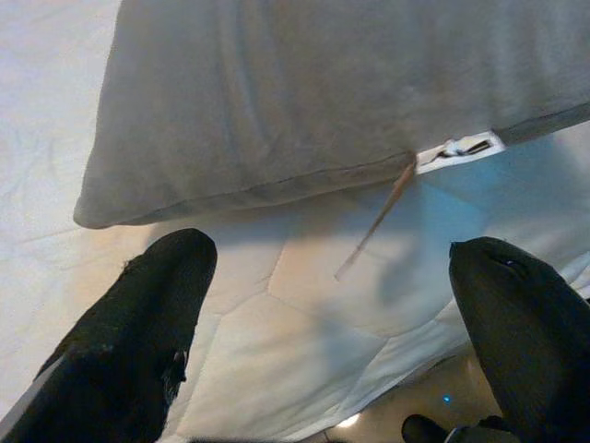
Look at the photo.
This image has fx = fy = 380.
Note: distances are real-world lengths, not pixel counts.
est. distance point (209, 419) to point (350, 212) ... 17.0 cm
farther target (point (517, 108), point (537, 200)) ... point (537, 200)
camera depth of point (209, 419) ... 25.4 cm
Euclidean distance point (519, 343) to point (98, 263) ... 25.7 cm
camera depth of point (350, 212) ... 24.1 cm
